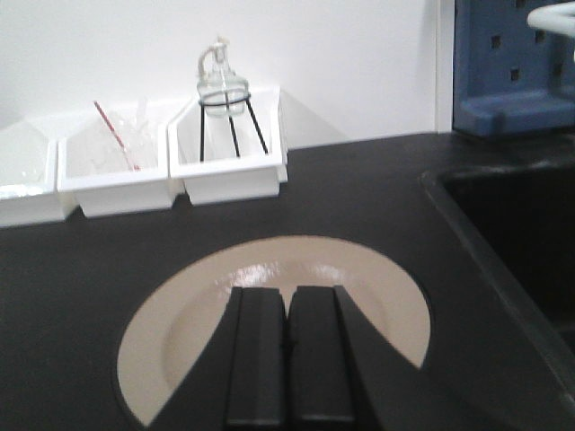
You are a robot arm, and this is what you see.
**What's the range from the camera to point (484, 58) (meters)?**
That's 0.733 meters.

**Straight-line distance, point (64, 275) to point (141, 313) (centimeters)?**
21.7 centimeters or so.

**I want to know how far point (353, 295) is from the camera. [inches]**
That's 13.9 inches.

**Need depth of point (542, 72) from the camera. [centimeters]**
Roughly 74.4 centimeters from the viewpoint.

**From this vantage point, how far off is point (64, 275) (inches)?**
20.2 inches, roughly.

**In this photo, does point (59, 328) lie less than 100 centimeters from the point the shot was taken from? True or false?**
True

